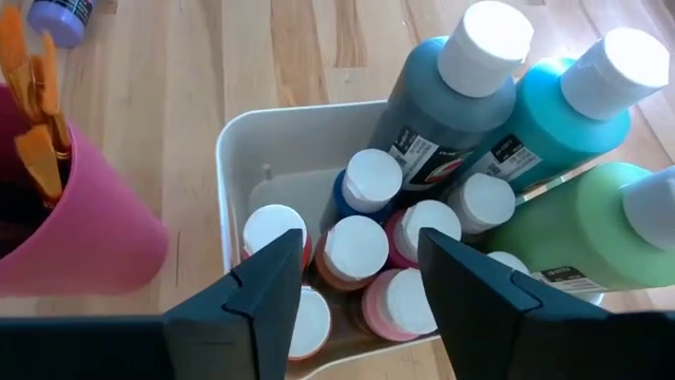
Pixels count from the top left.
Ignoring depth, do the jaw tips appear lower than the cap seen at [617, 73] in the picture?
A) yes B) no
A

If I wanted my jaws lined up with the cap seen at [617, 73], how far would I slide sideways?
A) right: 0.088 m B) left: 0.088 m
A

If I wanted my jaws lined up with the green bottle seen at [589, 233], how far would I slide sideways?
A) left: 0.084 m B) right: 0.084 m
B

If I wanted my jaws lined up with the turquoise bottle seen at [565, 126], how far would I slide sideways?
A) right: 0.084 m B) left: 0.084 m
A

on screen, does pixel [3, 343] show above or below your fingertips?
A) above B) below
B

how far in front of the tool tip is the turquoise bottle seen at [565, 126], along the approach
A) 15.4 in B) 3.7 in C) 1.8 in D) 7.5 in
C

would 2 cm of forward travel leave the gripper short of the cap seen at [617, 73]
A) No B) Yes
B

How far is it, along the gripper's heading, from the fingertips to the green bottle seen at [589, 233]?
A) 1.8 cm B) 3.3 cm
A

